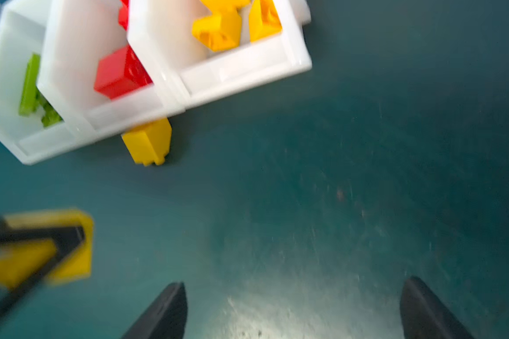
Q1. If this photo were printed on thin paper and viewed from the back against a light, which side would the yellow lego seen at [146, 140] be on, right or left?
A. right B. left
A1. A. right

Q2. If you had to point to where the yellow lego seen at [146, 140] is, would you point left or right of centre?
A. right B. left
A2. B. left

